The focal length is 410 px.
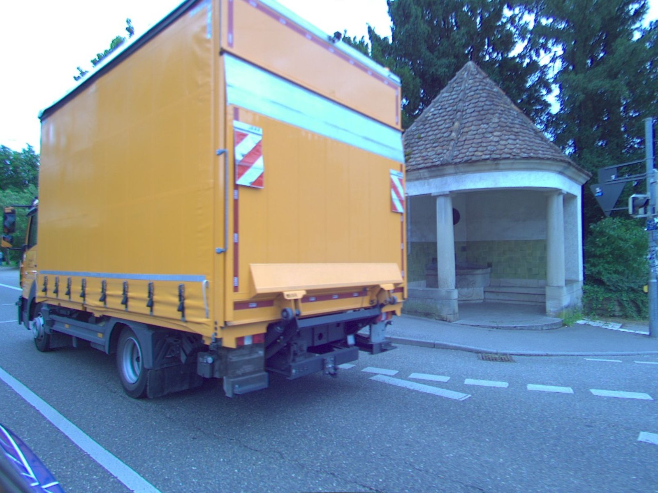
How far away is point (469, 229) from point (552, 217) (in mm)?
5495

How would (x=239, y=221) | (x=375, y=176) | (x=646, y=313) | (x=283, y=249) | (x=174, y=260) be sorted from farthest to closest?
(x=646, y=313), (x=174, y=260), (x=375, y=176), (x=239, y=221), (x=283, y=249)

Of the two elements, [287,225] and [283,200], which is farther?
[287,225]

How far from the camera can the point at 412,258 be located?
351cm

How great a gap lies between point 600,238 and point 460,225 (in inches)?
320

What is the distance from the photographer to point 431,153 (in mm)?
3897

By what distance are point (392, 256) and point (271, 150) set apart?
130 cm

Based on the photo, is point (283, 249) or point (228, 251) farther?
point (228, 251)

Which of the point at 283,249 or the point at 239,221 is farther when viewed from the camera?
the point at 239,221

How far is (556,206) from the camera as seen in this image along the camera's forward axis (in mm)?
8661

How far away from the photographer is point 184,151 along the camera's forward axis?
3376mm

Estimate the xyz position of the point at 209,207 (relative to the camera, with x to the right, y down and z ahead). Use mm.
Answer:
(-911, -291, 3152)

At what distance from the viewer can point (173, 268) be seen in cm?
347

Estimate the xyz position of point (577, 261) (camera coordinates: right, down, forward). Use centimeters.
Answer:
(602, 34, 978)

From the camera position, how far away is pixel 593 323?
863 cm

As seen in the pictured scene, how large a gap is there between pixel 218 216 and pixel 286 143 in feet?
2.96

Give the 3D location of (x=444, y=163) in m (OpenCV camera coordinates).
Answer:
(1.16, -0.81, 4.10)

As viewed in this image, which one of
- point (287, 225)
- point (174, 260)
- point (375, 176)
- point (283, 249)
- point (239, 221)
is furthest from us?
point (174, 260)

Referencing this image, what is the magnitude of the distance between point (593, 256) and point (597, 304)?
4.25 ft

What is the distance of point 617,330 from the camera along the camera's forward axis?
8149mm

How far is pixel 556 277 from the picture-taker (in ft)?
28.4

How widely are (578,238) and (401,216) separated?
27.7 feet

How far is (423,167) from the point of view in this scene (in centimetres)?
375
